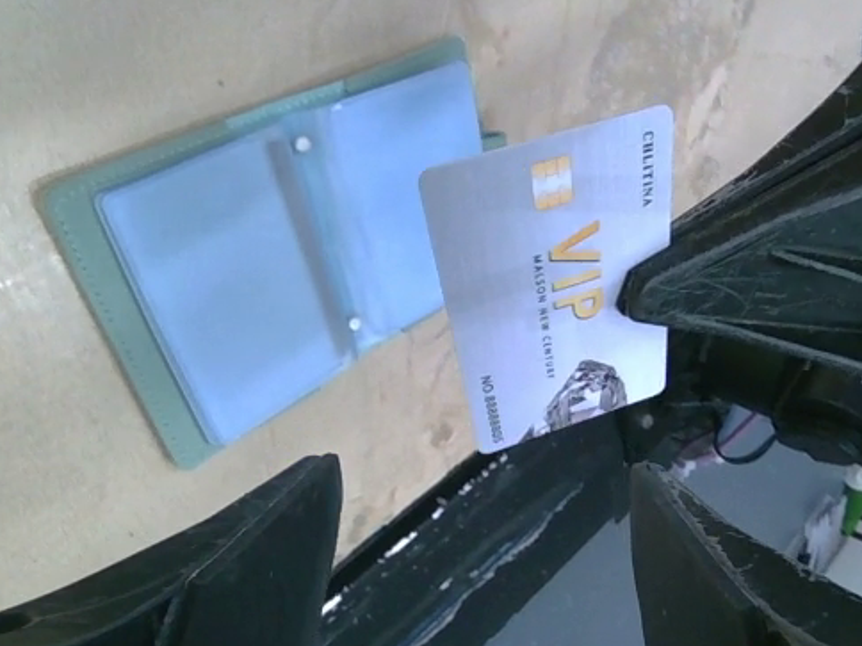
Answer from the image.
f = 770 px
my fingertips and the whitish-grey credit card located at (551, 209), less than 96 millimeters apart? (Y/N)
Y
